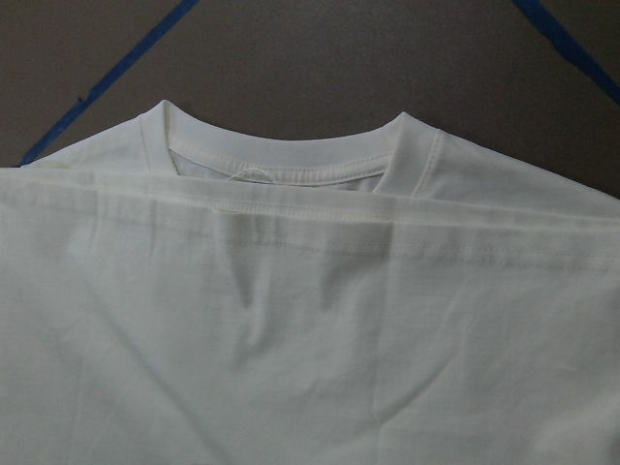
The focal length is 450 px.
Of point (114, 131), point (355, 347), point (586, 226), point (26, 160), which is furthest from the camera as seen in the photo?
point (26, 160)

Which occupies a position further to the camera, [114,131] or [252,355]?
[114,131]

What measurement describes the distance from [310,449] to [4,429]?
0.239m

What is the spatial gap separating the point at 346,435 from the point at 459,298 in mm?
100

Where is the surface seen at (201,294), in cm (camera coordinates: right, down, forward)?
(-7.1, 4.1, 28.9)

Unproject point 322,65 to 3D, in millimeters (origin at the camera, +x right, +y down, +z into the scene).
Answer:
(7, -102, 276)

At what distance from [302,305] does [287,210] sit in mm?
58

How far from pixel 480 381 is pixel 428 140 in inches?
5.18

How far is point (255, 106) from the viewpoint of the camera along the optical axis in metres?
0.287

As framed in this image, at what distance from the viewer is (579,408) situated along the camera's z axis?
0.720 feet

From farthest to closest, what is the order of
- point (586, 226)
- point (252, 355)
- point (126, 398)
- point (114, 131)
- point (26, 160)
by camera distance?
1. point (26, 160)
2. point (114, 131)
3. point (126, 398)
4. point (252, 355)
5. point (586, 226)

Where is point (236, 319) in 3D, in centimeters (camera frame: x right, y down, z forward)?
(-4.7, 5.5, 28.0)

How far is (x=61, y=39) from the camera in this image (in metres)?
0.344

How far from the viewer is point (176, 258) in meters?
0.297

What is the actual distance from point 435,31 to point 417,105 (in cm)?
4.3

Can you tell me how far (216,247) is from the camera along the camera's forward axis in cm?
28.9

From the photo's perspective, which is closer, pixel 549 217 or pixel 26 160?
pixel 549 217

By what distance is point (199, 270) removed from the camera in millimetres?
291

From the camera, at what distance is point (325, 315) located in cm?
26.2

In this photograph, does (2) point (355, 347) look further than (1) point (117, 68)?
No

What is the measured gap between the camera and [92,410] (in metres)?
0.306

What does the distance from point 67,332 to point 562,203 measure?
327mm

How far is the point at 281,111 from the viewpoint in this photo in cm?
28.1
